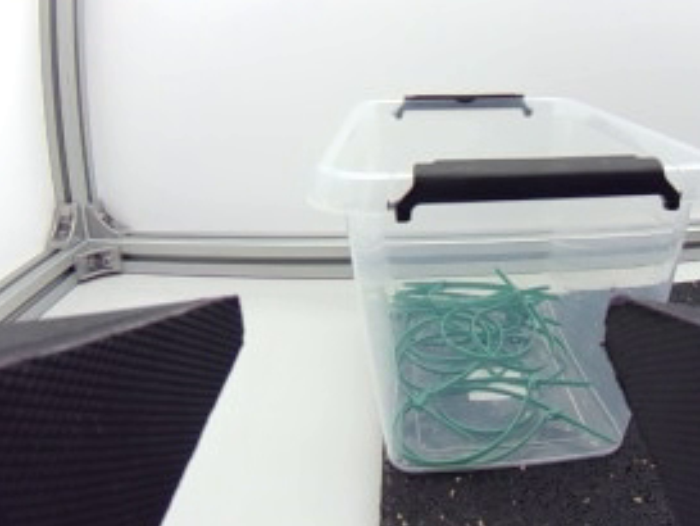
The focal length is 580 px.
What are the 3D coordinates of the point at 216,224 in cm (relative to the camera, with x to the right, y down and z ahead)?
(-15.5, -4.1, 66.3)

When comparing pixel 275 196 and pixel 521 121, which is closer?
pixel 521 121

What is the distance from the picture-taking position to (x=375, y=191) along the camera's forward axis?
0.227m

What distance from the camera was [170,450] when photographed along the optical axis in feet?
0.260

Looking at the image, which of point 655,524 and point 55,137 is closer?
point 655,524

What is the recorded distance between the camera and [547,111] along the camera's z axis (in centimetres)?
46.9

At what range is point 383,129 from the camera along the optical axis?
486mm

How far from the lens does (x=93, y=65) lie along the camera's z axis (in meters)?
0.606

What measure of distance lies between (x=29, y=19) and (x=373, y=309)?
1.727 feet

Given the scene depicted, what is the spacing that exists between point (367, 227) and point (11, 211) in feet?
1.544

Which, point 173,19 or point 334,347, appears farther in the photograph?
point 173,19

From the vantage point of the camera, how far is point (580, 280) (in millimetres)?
248

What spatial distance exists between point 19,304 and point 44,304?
0.141 feet

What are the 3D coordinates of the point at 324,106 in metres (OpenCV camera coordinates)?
(-0.029, -0.165, 0.601)

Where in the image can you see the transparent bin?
(508, 237)

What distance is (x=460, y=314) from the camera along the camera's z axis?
0.852ft

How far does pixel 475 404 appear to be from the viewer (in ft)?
0.941

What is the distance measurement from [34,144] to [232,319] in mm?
597
